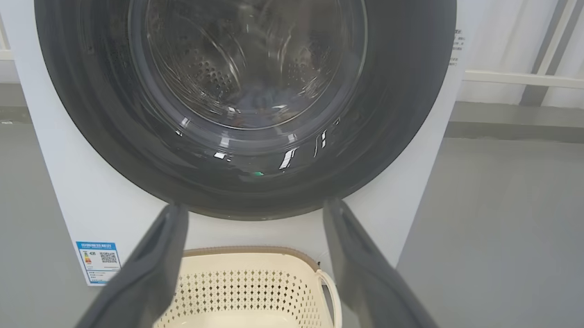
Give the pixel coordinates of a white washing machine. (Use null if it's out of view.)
[49, 135]
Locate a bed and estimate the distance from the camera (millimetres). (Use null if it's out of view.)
null
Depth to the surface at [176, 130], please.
442 mm
